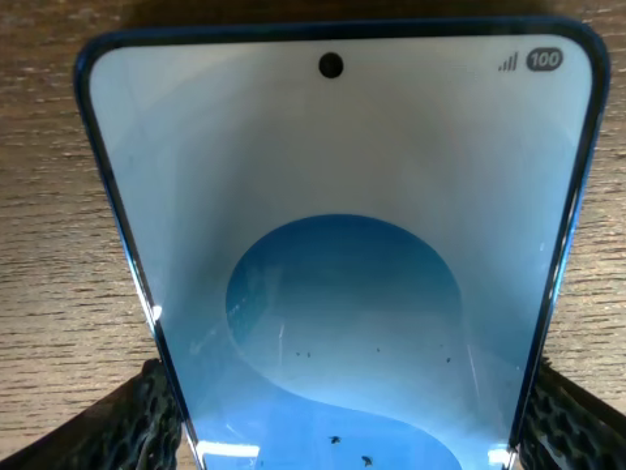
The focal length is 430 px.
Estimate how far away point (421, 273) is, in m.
0.07
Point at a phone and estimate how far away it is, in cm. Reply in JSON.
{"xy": [344, 161], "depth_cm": 6.5}
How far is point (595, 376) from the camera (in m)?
0.10
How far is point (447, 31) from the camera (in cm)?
5.6
